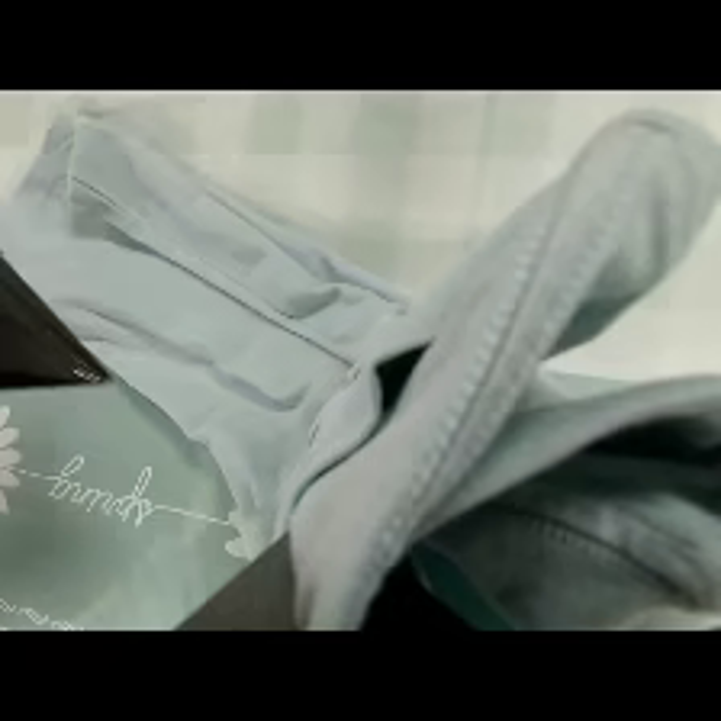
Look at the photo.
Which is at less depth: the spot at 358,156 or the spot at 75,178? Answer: The spot at 358,156.
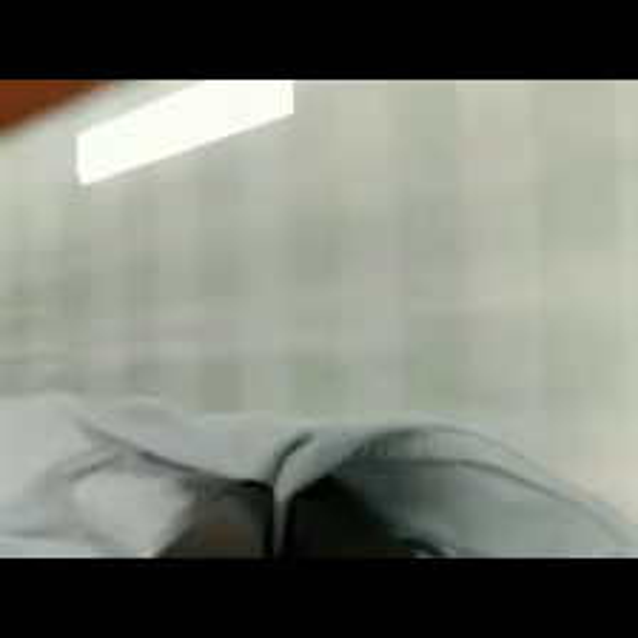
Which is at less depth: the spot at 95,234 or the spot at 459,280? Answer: The spot at 459,280.
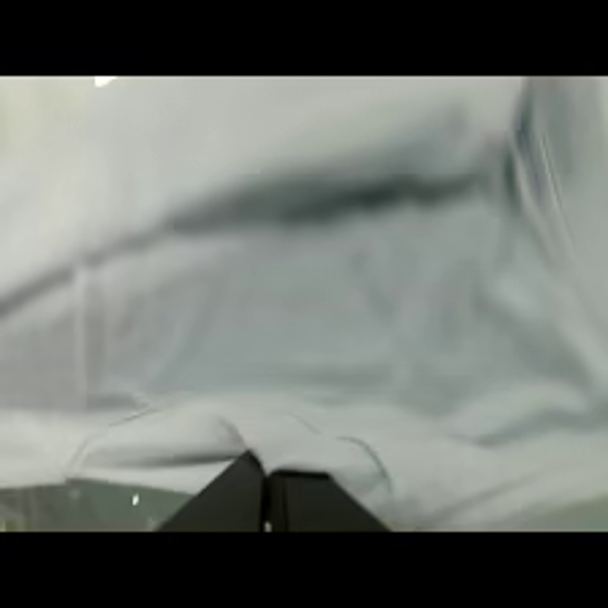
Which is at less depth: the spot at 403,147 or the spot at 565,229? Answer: The spot at 565,229.
